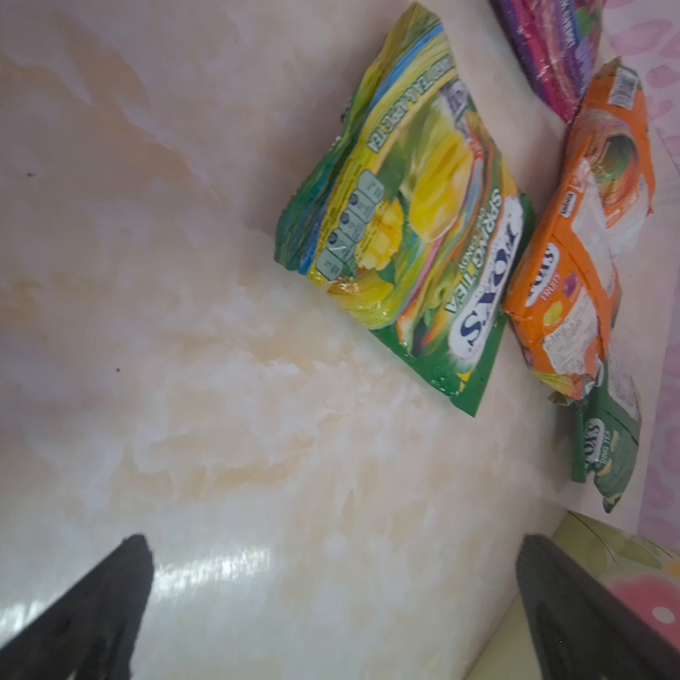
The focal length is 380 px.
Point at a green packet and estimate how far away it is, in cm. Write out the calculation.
Location: (609, 416)
Opposite edges: (602, 499), (611, 357)
Span in the image = sqrt((611 - 602)^2 + (499 - 357)^2) = 142 px
Actual span ≈ 12.1 cm
Depth = focal length * actual span / span in the image = 380 * 12.1 / 142 = 32.4 cm
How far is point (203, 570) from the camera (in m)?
0.152
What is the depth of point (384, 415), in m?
0.208
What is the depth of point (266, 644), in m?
0.174
